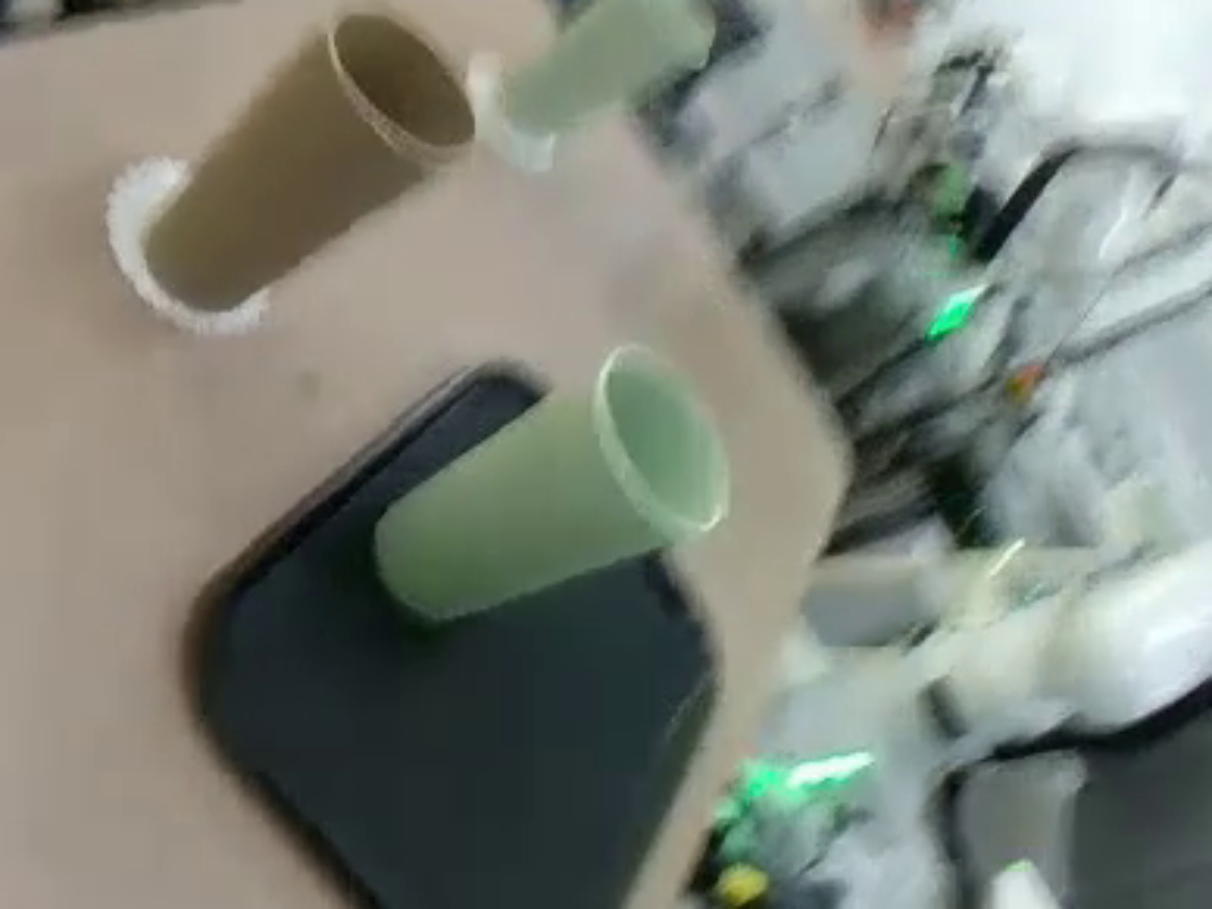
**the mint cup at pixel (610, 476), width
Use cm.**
7.2 cm

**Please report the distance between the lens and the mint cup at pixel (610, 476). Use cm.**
45.3 cm

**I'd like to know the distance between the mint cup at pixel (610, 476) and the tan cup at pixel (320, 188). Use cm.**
17.0 cm

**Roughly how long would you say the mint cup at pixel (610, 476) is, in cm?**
17.6 cm

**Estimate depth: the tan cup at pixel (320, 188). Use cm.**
43.9 cm

